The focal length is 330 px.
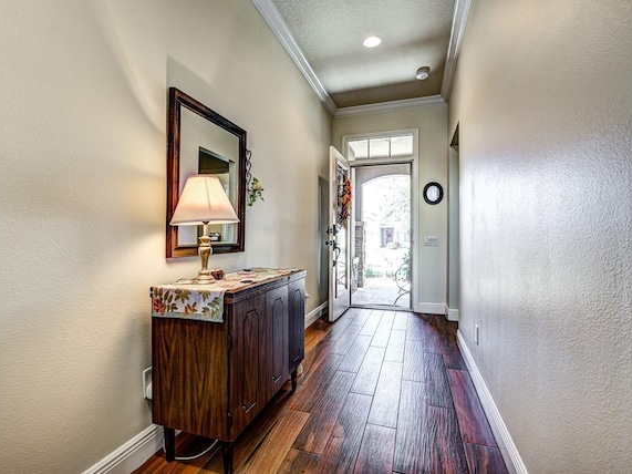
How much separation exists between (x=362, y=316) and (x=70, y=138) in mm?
3775

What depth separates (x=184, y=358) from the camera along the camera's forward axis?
4.89 feet

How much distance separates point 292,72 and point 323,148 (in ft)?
4.12

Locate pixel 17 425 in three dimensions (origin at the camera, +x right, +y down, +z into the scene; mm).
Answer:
(-976, 616, 1060)

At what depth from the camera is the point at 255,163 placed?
263 centimetres

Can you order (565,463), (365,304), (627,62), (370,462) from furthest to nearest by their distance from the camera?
(365,304)
(370,462)
(565,463)
(627,62)

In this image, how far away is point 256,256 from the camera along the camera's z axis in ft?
8.66

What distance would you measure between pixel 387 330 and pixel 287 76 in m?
2.86

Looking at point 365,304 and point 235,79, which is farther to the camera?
point 365,304

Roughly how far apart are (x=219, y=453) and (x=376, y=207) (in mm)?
7227

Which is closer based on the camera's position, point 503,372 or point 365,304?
point 503,372

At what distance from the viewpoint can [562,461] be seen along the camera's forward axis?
1.00 meters

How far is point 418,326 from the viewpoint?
3889mm

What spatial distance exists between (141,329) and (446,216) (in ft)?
12.8

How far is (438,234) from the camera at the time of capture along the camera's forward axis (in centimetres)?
446

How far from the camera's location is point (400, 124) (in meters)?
4.61

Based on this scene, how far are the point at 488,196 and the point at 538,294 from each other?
0.95 metres

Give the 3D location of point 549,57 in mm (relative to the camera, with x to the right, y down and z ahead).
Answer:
(769, -593, 1116)

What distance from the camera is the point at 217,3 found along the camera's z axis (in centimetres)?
211

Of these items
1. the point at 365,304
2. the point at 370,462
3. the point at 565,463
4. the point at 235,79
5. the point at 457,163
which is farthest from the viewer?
the point at 365,304

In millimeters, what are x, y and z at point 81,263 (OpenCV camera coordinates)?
(-909, 101, 1264)

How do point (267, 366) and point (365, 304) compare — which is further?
point (365, 304)

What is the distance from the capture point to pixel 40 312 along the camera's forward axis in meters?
1.13
